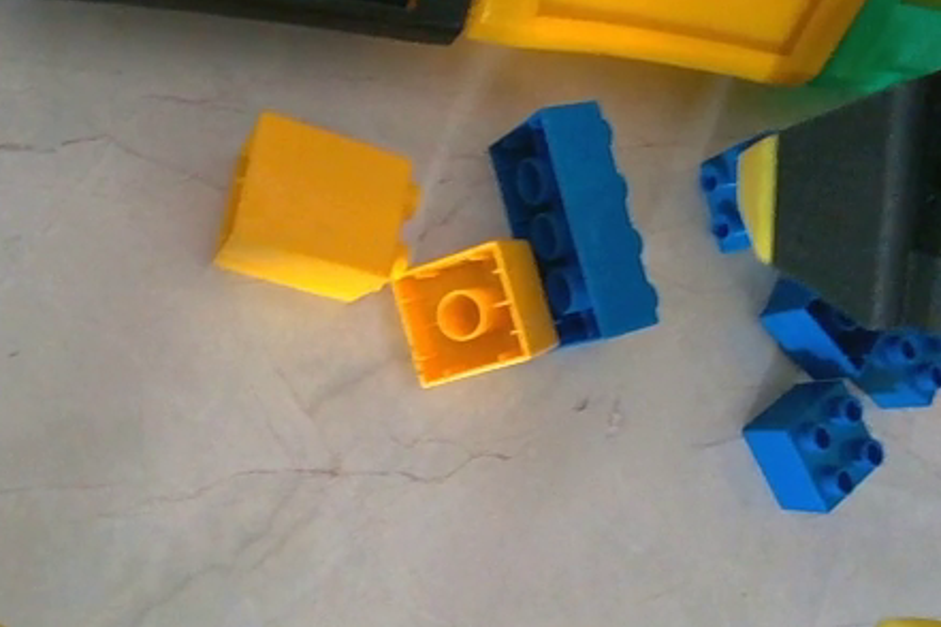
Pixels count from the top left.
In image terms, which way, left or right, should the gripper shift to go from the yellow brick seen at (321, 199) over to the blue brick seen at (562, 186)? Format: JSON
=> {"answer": "right"}
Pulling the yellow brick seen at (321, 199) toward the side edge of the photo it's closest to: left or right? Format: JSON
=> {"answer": "left"}
